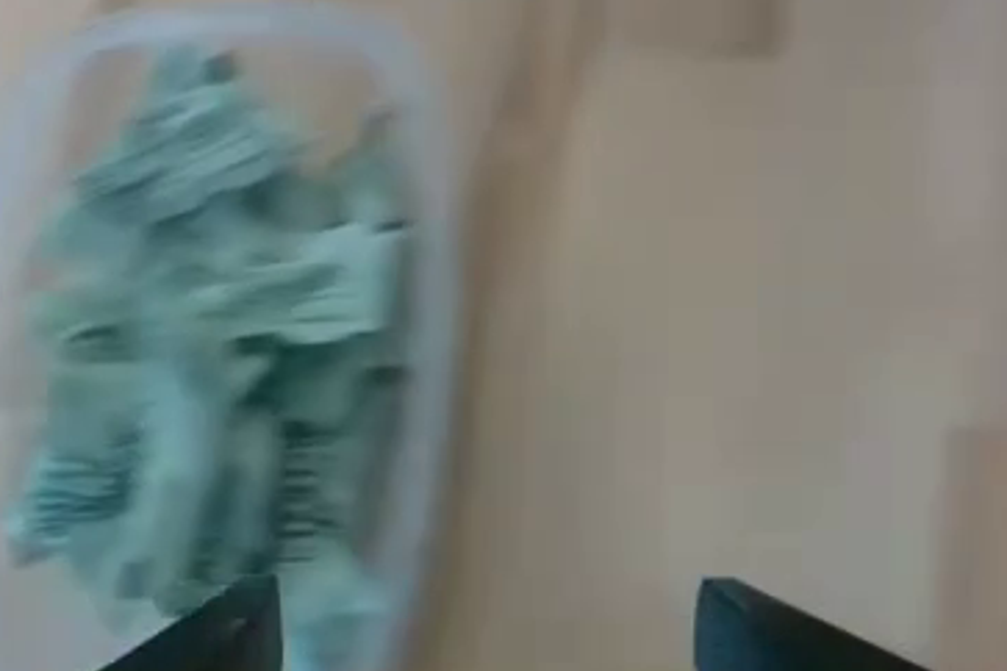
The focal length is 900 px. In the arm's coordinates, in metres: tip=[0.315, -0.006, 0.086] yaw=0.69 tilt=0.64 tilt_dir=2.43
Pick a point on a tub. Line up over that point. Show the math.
Tub: pixel (203, 411)
Going straight down, the gripper lands at: (509, 657)
Offset right in the image ≈ -0.051 m
Offset up in the image ≈ 0.040 m
Image right, in the arm's axes = (cos(yaw), sin(yaw)) = (cos(0.69), sin(0.69)) = (0.771, 0.637)
Image up, in the arm's axes = (-sin(yaw), cos(yaw)) = (-0.637, 0.771)
Move = offset right × image right + offset up × image up = -0.051 × (0.771, 0.637) + 0.040 × (-0.637, 0.771) = (-0.065, -0.002) m
Goal = tip + move = (0.315, -0.006) + (-0.065, -0.002) = (0.250, -0.008) m
Distance to move = √((-0.065)² + (-0.002)²) = 0.065 m
Lined up to begin with (within 0.02 m)? 0.065 ≥ 0.02, so no
